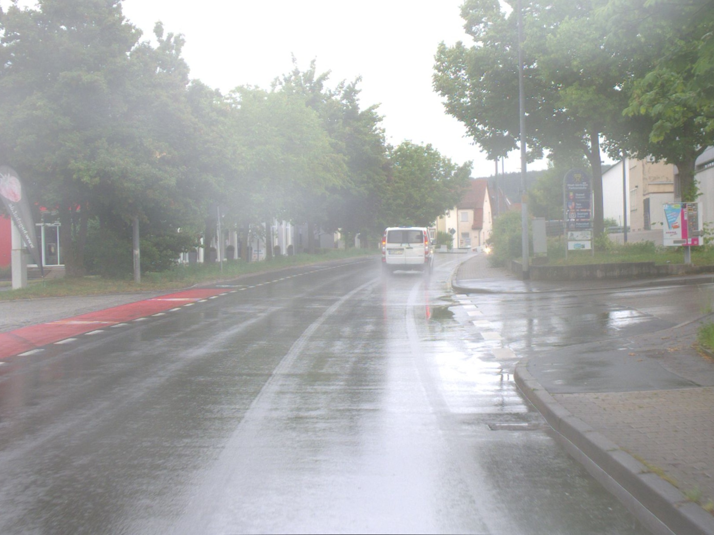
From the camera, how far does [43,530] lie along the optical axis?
8.03m

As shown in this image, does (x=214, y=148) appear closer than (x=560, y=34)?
No

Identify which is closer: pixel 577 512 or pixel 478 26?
pixel 577 512

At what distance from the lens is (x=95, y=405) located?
4124cm

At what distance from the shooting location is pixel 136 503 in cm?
882

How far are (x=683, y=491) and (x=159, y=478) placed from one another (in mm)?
3362

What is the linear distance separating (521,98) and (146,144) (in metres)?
10.5

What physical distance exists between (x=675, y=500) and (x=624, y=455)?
5.06 ft

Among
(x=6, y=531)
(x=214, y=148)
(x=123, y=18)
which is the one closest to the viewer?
(x=6, y=531)

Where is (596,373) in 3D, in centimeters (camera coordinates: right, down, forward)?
(243, 107, 1548)

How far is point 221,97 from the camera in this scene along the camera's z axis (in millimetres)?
48672

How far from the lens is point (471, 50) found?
147ft

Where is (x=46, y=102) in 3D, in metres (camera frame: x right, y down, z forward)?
(-8.21, -4.34, 40.30)

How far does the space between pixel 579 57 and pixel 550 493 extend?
3067 cm

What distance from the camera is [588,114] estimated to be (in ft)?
143

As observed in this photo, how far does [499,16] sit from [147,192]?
11.2 m

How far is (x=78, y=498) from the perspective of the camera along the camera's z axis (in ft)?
29.1

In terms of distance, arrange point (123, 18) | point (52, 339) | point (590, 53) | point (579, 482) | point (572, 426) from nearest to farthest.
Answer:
point (579, 482)
point (572, 426)
point (52, 339)
point (590, 53)
point (123, 18)

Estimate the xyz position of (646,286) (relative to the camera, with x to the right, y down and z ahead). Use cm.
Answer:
(657, 42, 3469)

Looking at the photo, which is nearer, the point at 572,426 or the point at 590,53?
the point at 572,426

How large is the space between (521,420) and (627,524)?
460cm

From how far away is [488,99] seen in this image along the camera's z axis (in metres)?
43.6

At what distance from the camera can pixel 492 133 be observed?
45.1 meters
